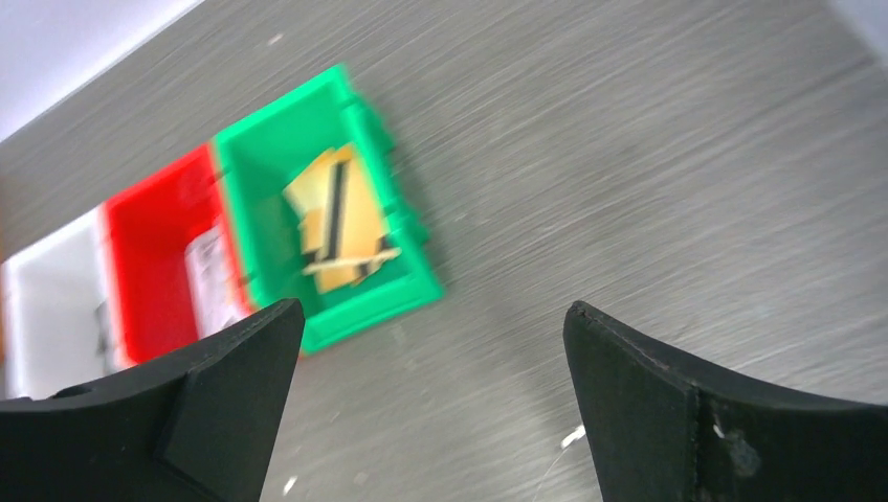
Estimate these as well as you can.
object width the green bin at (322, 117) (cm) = 12.6
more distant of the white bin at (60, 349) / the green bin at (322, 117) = white bin
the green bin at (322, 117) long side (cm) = 18.5
